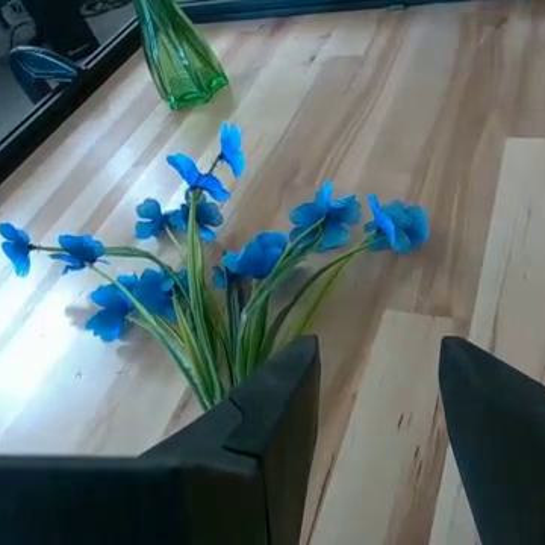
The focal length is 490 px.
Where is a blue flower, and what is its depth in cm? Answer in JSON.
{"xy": [15, 244], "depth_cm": 28.9}
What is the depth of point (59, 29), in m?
2.856
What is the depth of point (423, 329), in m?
0.241
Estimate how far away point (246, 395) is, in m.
0.075
